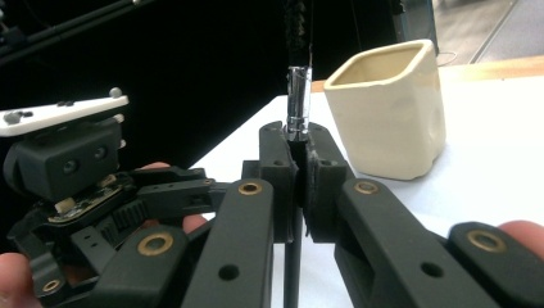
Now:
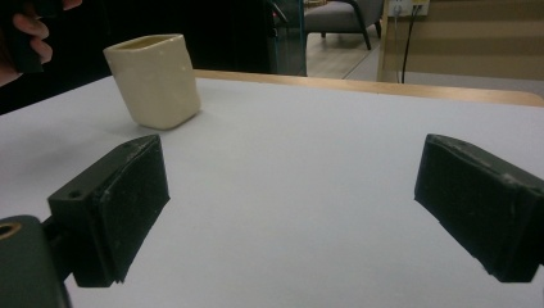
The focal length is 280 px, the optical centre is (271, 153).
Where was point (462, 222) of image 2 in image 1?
on the gripper
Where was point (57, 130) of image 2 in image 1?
hidden
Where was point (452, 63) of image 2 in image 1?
out of view
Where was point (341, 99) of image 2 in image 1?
out of view
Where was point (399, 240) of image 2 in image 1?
out of view
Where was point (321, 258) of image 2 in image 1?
out of view
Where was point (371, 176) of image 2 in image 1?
out of view
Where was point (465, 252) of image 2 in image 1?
out of view
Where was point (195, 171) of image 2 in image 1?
out of view
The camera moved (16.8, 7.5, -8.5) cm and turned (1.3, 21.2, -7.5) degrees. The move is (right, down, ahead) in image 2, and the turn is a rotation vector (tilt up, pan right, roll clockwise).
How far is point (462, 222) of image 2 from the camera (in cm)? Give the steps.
Match in image 1: it moves with the camera, so can't triangulate
Depth ≈ 7.6 cm
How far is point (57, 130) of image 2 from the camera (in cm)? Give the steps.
Match in image 1: hidden, so can't triangulate
Depth ≈ 42.6 cm
